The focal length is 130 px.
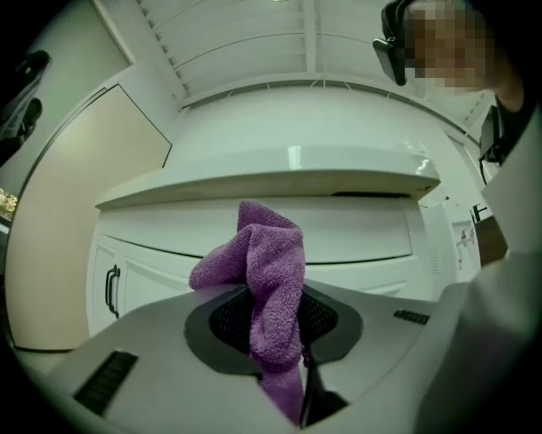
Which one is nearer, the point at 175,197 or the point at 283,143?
the point at 175,197

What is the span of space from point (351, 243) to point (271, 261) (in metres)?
0.129

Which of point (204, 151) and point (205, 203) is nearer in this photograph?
point (205, 203)

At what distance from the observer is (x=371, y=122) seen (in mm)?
904

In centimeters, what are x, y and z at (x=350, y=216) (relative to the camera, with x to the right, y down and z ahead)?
(11.2, 0.0, 16.6)

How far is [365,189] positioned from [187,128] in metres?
1.905

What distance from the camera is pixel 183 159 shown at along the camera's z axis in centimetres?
100.4

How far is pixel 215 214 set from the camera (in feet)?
0.634

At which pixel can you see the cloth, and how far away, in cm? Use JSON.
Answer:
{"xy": [269, 272], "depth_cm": 7.3}

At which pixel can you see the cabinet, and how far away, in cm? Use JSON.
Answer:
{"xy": [356, 237], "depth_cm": 15.4}

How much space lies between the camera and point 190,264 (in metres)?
0.168

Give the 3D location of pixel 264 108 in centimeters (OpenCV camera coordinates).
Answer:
(-7.5, -115.7, 112.2)

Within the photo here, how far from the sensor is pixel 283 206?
18.5cm

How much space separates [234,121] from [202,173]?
1322 mm

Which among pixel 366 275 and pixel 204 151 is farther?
pixel 204 151

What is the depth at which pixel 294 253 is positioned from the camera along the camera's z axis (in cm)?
8.7

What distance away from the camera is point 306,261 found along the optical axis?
0.152 metres

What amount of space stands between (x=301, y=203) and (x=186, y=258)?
0.195 metres

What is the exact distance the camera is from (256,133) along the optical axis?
0.969 meters
